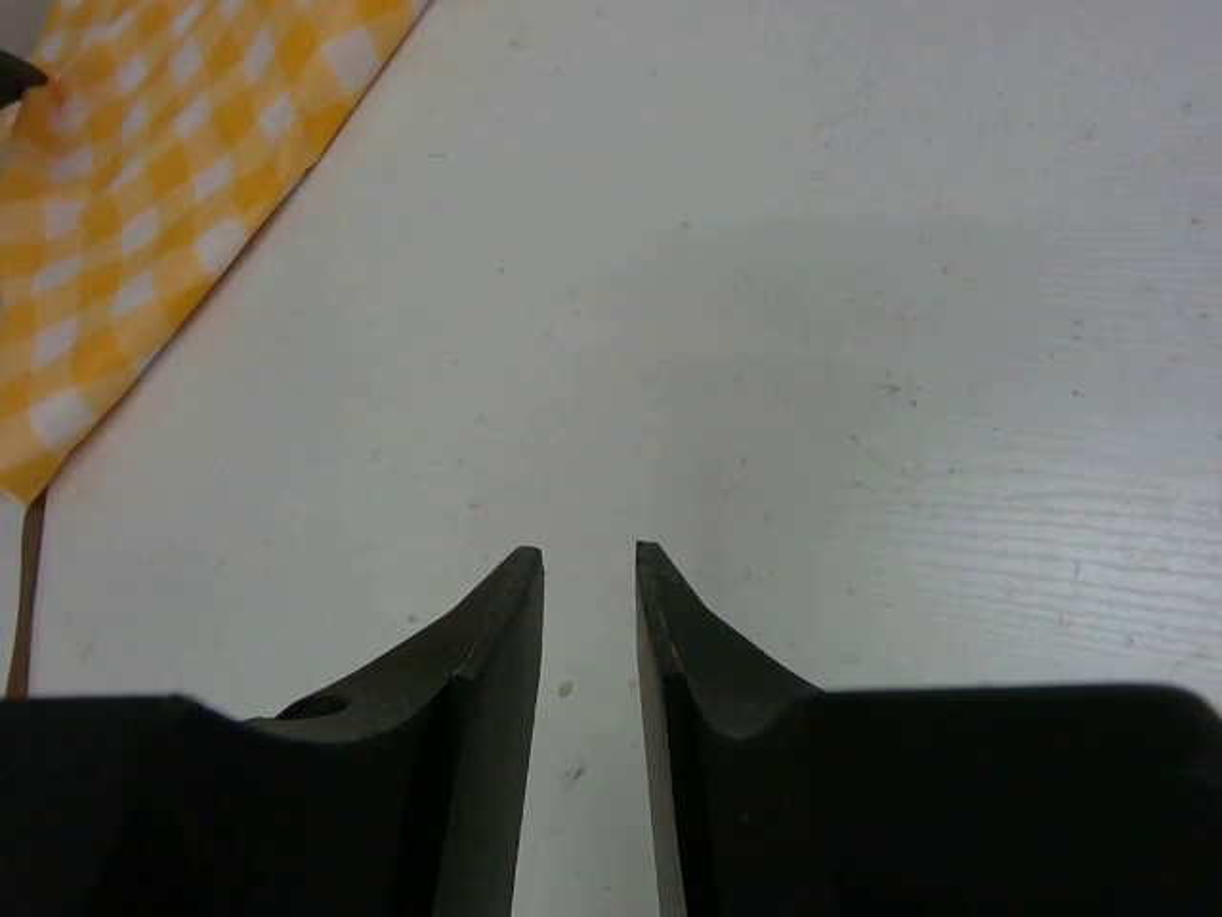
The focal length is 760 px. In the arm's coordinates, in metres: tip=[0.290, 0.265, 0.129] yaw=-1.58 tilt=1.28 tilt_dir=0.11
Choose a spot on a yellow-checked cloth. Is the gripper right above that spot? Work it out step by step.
Yellow-checked cloth: at (184, 113)
Where the gripper would land: (723, 633)
Error right in the picture ≈ -0.285 m
Error up in the picture ≈ 0.307 m
Picture right, in the arm's axes = (cos(yaw), sin(yaw)) = (cos(-1.58), sin(-1.58)) = (-0.009, -1.000)
Picture up, in the arm's axes = (-sin(yaw), cos(yaw)) = (1.000, -0.009)
Move = error right * picture right + error up * picture up = -0.285 * (-0.009, -1.000) + 0.307 * (1.000, -0.009) = (0.310, 0.282) m
Goal = tip + move = (0.290, 0.265) + (0.310, 0.282) = (0.600, 0.547) m
Distance to move = sqrt(0.310^2 + 0.282^2) = 0.419 m
Lined up (within 0.02 m)? 0.419 >= 0.02, so no
